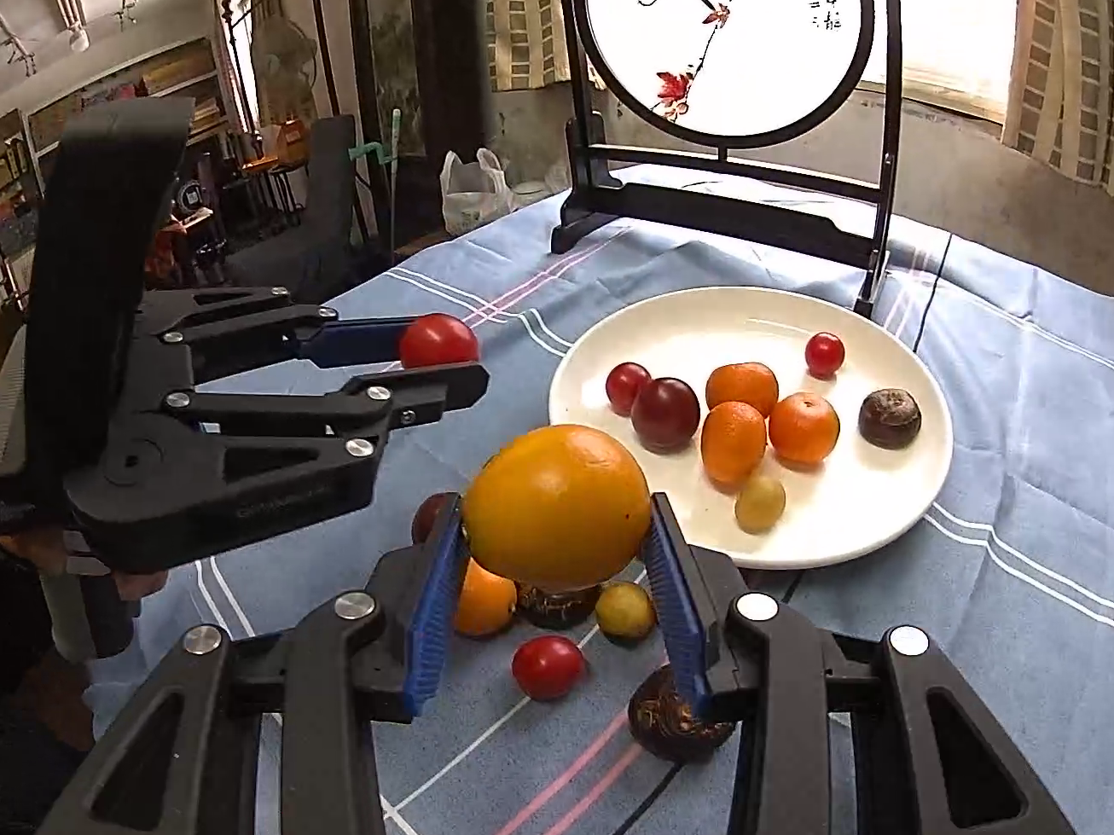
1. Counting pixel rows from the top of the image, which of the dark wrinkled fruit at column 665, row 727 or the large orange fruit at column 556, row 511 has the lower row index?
the large orange fruit
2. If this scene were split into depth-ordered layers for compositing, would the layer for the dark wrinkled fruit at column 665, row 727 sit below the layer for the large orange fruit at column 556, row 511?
yes
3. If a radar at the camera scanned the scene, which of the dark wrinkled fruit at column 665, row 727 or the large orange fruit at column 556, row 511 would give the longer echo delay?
the dark wrinkled fruit
